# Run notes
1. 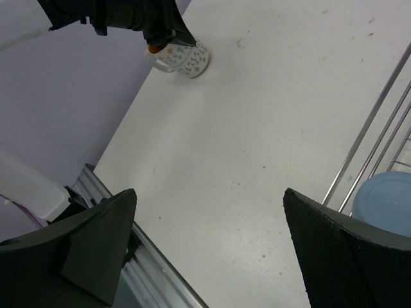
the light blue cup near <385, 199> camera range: 190 millimeters
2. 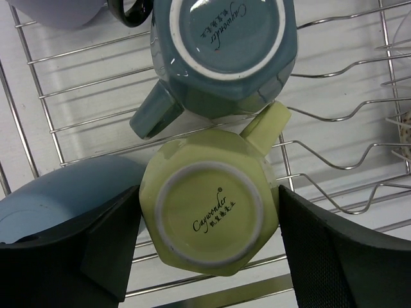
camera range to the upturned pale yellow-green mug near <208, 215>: 116 millimeters
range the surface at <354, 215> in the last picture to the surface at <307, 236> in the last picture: 195 millimeters
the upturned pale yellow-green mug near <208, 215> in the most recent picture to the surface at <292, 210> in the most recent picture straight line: 40 millimeters
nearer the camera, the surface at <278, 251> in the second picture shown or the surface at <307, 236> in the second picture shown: The surface at <307, 236> in the second picture shown
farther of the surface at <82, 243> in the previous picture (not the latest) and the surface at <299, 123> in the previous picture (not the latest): The surface at <299, 123> in the previous picture (not the latest)
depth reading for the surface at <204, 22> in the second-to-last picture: 687 millimeters
